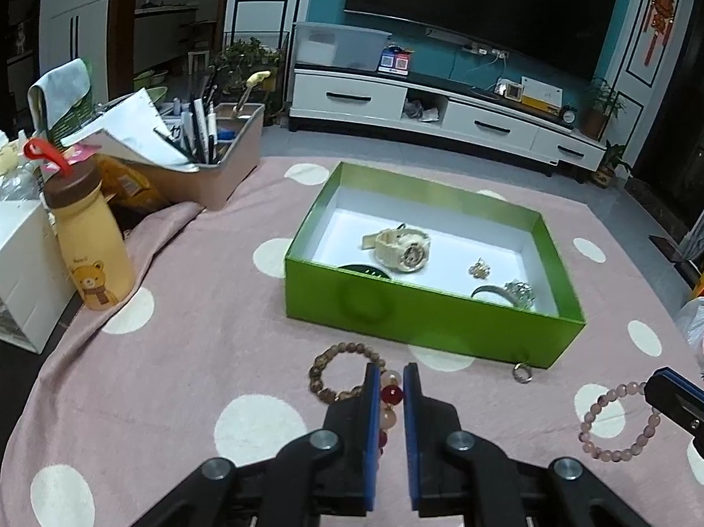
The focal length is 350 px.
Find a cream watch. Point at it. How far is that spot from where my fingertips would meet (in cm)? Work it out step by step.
Where the fingertips would meet: at (388, 374), depth: about 13.1 cm
Cream watch: at (403, 248), depth: about 37.2 cm
Ahead = object depth - fingertip depth = 37.2 - 13.1 = 24.1 cm
Right of the fingertips: about 1.6 cm
Down from the fingertips: about -7.2 cm
Straight-line distance = sqrt(ahead^2 + right^2 + down^2) = sqrt(24.1^2 + 1.6^2 + (-7.2)^2) = 25.2 cm
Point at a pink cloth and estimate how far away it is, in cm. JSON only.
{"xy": [126, 411], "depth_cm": 20.7}
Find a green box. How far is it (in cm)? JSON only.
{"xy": [400, 309], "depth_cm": 29.3}
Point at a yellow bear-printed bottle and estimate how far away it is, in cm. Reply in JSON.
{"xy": [92, 243], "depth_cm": 22.8}
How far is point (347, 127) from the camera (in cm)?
180.5
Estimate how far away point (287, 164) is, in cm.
53.6
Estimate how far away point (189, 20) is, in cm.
233.0
